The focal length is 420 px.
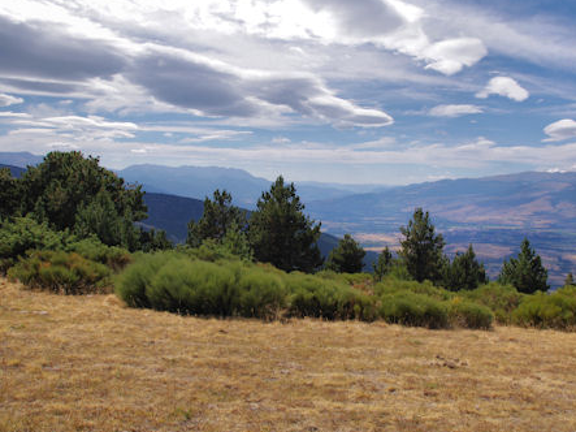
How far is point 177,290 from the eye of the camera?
1005 cm

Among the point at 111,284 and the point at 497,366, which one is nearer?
the point at 497,366

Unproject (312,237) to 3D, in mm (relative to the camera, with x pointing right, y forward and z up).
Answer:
(2112, 34397, -1772)

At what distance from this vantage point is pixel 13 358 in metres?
6.01

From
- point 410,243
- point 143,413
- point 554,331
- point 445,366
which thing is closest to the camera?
point 143,413

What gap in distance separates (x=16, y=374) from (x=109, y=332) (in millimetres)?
2243

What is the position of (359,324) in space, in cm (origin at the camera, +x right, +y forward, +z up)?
(175, 1010, -263)

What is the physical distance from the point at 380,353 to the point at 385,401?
91.1 inches

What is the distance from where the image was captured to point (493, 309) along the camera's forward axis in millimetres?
13116

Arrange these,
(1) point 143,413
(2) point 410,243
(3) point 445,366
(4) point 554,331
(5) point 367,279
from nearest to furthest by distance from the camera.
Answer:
(1) point 143,413, (3) point 445,366, (4) point 554,331, (5) point 367,279, (2) point 410,243

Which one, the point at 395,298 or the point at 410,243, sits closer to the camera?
the point at 395,298

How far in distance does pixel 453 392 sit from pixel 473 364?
1706mm

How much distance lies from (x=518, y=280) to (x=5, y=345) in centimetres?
3945

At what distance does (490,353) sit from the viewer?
788cm

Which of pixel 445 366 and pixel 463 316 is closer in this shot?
pixel 445 366

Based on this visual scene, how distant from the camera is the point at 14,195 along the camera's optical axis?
32065 mm

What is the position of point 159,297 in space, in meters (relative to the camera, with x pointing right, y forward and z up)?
(-2.99, 10.11, -1.90)

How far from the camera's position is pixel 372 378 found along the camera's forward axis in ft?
20.2

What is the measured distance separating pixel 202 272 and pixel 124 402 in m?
5.54

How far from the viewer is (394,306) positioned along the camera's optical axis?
35.0 feet

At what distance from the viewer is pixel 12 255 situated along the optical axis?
13070mm

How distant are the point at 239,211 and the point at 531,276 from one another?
3011 centimetres

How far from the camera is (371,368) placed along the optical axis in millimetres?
6582
